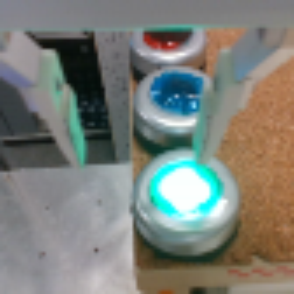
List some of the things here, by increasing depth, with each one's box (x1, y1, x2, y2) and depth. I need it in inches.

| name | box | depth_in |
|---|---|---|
| glowing green push light | [150, 161, 224, 217] | 8.9 |
| blue push light | [150, 70, 203, 116] | 10.5 |

